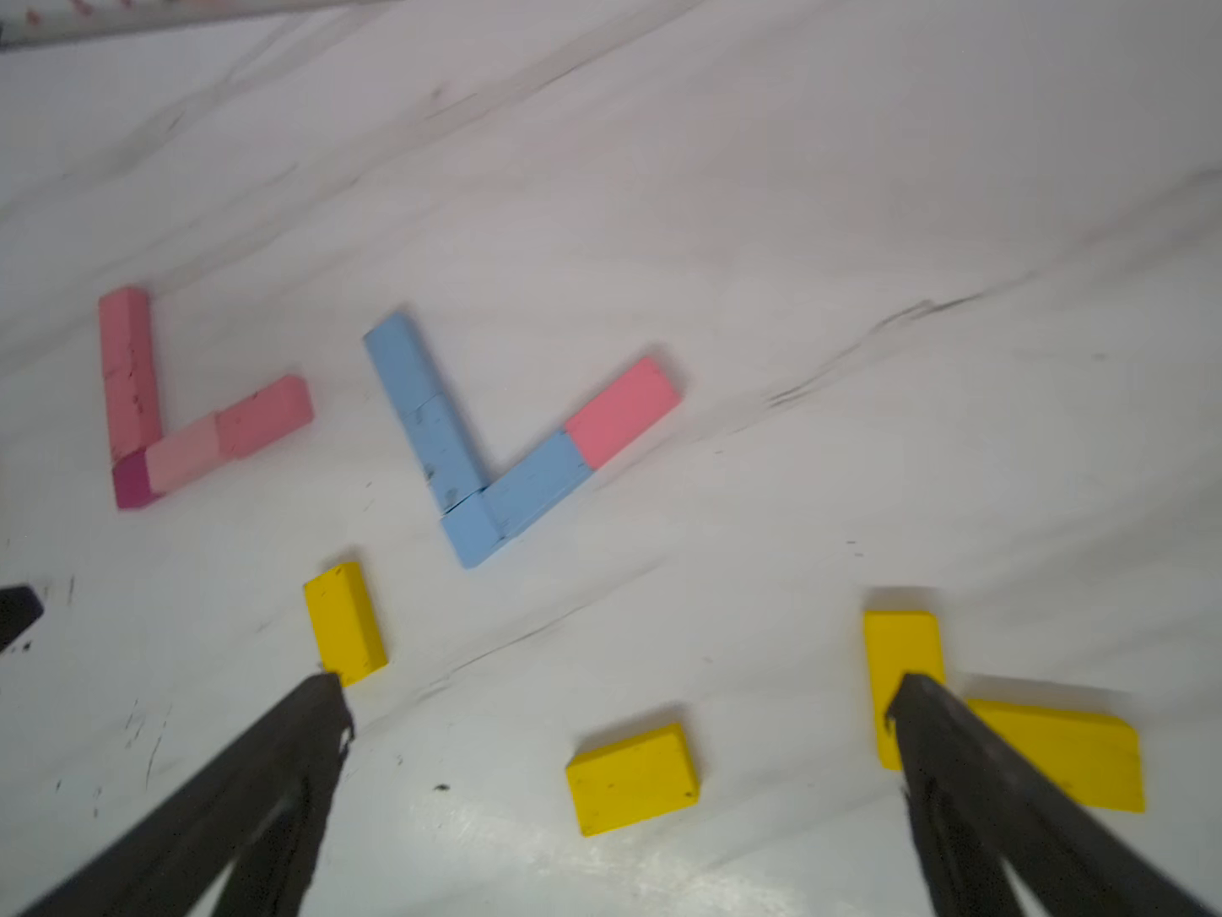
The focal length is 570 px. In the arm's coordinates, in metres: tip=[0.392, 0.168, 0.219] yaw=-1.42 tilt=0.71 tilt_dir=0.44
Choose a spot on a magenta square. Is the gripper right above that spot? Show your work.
Magenta square: at (130, 487)
Where the gripper would land: (710, 585)
Error right in the picture ≈ -0.380 m
Error up in the picture ≈ 0.047 m
Picture right, in the arm's axes = (cos(yaw), sin(yaw)) = (cos(-1.42), sin(-1.42)) = (0.150, -0.989)
Picture up, in the arm's axes = (-sin(yaw), cos(yaw)) = (0.989, 0.150)
Move = error right × picture right + error up × picture up = -0.380 × (0.150, -0.989) + 0.047 × (0.989, 0.150) = (-0.011, 0.383) m
New position = tip + move = (0.392, 0.168) + (-0.011, 0.383) = (0.381, 0.551) m
Distance to move = √((-0.011)² + 0.383²) = 0.383 m
Lined up (within 0.02 m)? 0.383 ≥ 0.02, so no
